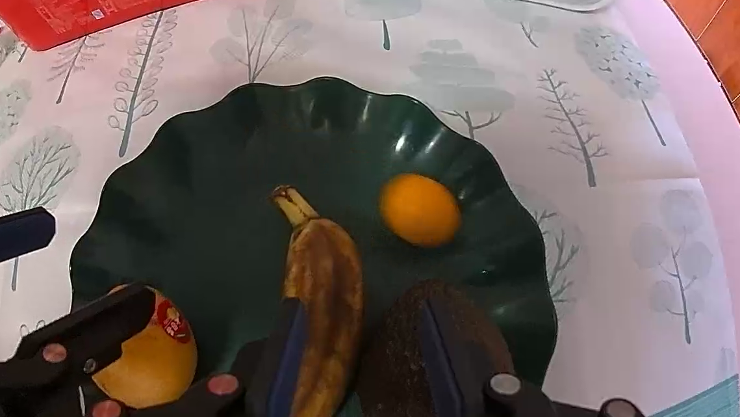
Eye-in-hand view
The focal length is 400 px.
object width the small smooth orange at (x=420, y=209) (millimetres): 38
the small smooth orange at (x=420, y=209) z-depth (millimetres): 170
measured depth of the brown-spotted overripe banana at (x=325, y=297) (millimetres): 151
